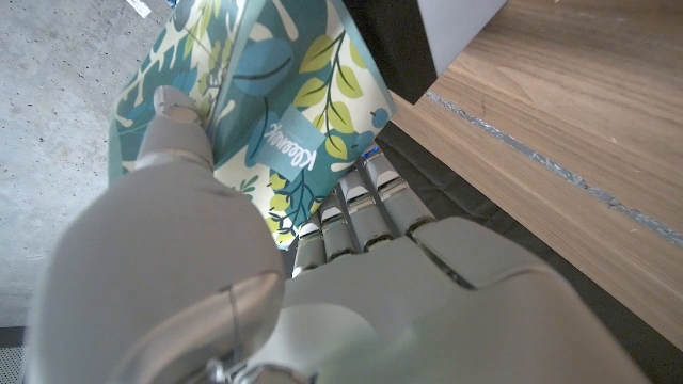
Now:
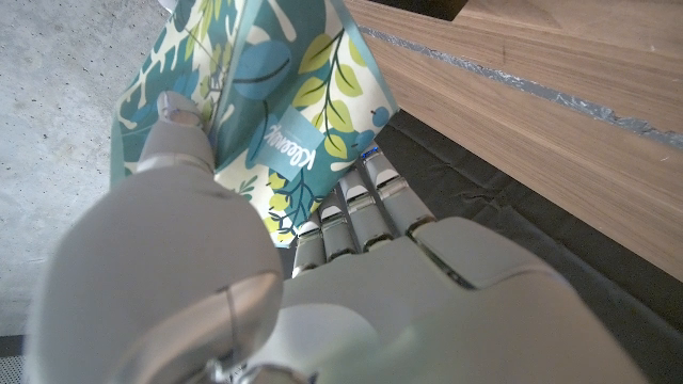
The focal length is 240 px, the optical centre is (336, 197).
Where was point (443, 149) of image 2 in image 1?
[434, 171]
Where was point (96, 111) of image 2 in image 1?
[92, 116]
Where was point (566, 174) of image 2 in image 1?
[547, 218]
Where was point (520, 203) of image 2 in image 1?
[505, 234]
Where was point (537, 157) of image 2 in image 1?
[520, 197]
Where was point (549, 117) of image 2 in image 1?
[527, 169]
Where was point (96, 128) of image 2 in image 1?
[92, 132]
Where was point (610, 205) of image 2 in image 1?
[588, 253]
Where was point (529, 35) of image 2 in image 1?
[504, 99]
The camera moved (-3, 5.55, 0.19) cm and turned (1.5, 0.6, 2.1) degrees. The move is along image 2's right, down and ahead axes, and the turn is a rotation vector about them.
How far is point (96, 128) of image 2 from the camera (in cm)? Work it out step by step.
Match in image 1: (92, 132)
Lens distortion: small
Corrected for the turn = (92, 132) rotated by (-1.5, -0.6, -2.1) degrees = (86, 147)
Shift in y = 147 - 128 = 19 px
Pixels from centre = 147 - 197 = -50 px
Depth = (focal length * move down - pixels from centre * move ahead) / shift = (240 * 5.55 - (-50) * 0.19) / 19 = (1332 - (-9.5)) / 19 = 1341.5 / 19 = 70.6 cm
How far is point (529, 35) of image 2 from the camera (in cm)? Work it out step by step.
Match in image 1: (504, 99)
Lens distortion: small, but non-square pixels can throw off triangulation
Depth: about 22.4 cm
